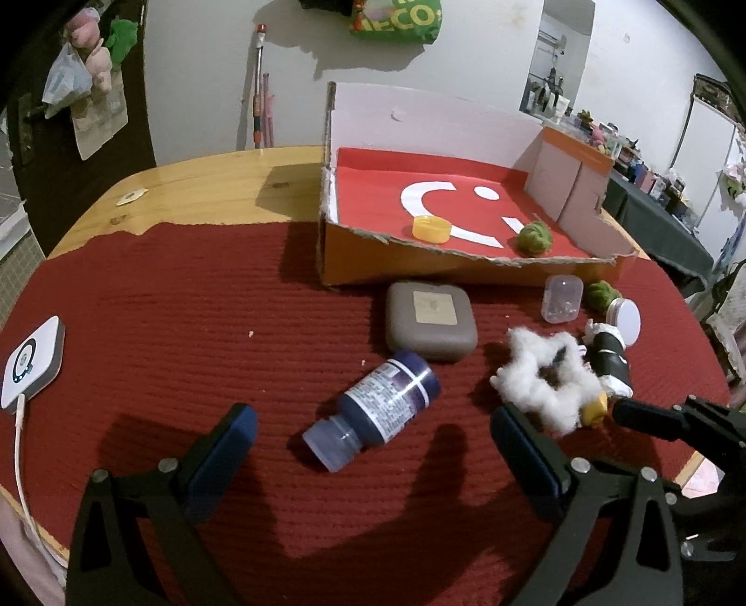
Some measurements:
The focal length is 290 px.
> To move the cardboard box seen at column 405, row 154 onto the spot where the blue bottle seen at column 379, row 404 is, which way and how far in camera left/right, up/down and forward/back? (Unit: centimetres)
left 3.5cm / down 22.8cm / back 18.2cm
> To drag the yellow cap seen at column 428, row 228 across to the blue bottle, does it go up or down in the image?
down
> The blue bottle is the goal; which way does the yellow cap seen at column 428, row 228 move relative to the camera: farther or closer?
closer
